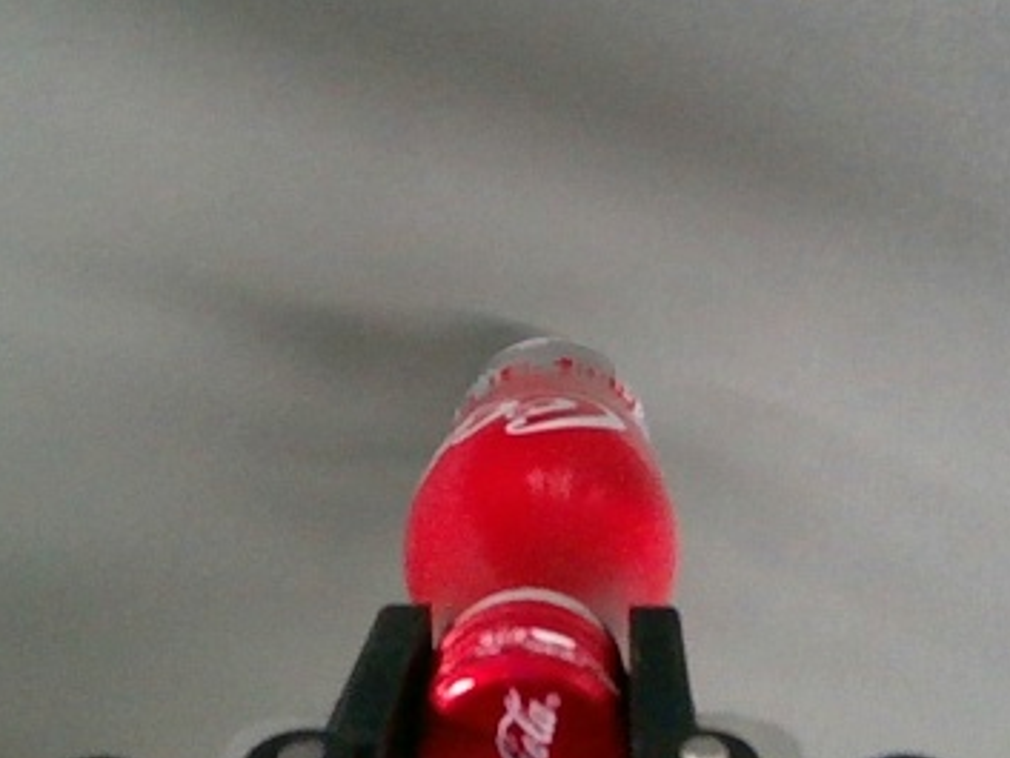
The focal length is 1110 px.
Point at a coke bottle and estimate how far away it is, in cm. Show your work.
Pixel: (542, 533)
Opposite edges: (413, 599), (668, 599)
Span in the image = 668 - 413 = 255 px
Actual span ≈ 4.2 cm
Depth = focal length × actual span / span in the image = 1110 × 4.2 / 255 = 18.3 cm
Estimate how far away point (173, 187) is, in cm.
36.8
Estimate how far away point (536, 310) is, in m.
0.374
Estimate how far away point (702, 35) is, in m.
0.363
